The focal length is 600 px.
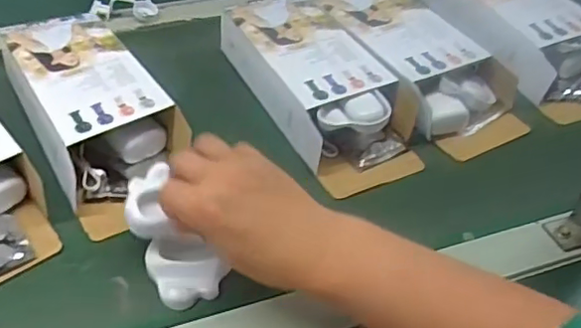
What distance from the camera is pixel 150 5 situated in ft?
2.219

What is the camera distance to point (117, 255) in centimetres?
45.1

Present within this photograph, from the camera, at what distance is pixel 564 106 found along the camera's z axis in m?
0.571

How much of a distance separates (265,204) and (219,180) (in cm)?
3.4

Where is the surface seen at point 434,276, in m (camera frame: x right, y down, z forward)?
(0.079, 0.061, 0.327)

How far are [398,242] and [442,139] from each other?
0.740 feet

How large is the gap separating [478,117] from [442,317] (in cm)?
28.0

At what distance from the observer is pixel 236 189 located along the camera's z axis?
0.372 meters

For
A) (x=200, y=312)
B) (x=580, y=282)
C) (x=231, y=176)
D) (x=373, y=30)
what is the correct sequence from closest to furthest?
(x=231, y=176) → (x=200, y=312) → (x=580, y=282) → (x=373, y=30)

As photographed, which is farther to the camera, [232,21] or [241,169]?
[232,21]

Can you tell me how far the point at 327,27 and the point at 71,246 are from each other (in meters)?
0.310

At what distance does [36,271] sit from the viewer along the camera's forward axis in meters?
0.438

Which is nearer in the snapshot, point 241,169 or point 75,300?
point 241,169

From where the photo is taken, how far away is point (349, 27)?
1.910ft

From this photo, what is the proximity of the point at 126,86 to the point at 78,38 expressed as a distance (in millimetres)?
92

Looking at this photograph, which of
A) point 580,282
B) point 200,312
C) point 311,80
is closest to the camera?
point 200,312

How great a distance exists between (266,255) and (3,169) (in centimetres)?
23.6

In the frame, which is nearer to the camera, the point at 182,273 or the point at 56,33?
the point at 182,273

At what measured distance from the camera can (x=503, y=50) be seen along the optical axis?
58.8 cm

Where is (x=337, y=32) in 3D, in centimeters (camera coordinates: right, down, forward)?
(4.5, -12.7, 57.6)

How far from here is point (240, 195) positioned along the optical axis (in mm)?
369

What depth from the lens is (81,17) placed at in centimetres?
58.7

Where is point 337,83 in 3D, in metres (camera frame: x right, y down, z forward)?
(0.041, -0.070, 0.520)
